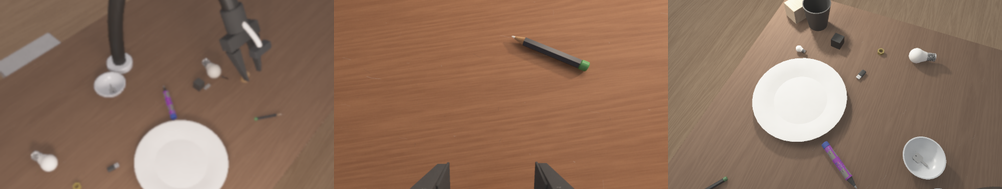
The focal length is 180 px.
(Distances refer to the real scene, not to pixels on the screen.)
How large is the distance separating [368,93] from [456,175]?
13.1 cm

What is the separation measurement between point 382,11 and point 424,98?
0.142 meters

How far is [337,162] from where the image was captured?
0.167 meters

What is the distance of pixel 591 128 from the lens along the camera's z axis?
0.539 feet

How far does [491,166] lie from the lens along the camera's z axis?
15.8cm

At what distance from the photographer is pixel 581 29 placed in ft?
0.661

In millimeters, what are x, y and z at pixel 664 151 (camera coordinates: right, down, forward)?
(144, 50, 154)

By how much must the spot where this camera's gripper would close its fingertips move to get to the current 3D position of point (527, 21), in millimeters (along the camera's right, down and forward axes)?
(37, -135, 104)

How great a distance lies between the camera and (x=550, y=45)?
0.197 meters

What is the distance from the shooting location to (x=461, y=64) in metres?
0.195

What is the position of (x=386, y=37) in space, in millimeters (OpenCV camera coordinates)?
(-139, -69, 213)

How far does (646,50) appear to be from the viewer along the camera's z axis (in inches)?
7.41

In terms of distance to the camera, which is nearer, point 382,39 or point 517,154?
point 517,154

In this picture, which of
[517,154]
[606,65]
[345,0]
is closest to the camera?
[517,154]

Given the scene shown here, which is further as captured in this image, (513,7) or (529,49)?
(513,7)

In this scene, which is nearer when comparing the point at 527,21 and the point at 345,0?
the point at 527,21

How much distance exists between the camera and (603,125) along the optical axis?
16.5 centimetres

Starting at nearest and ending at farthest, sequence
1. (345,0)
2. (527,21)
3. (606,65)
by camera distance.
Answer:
(606,65)
(527,21)
(345,0)

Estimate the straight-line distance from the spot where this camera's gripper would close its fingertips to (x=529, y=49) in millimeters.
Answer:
140

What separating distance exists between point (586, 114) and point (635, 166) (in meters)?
0.057

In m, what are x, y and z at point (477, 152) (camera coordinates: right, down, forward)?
(-0.021, 0.054, 0.163)

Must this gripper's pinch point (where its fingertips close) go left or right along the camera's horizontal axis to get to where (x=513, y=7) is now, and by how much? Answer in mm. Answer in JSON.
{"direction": "right", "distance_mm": 20}

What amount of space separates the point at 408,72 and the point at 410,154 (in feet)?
0.291

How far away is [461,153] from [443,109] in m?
0.048

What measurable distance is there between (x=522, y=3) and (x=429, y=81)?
0.483 ft

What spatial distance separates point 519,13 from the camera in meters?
0.214
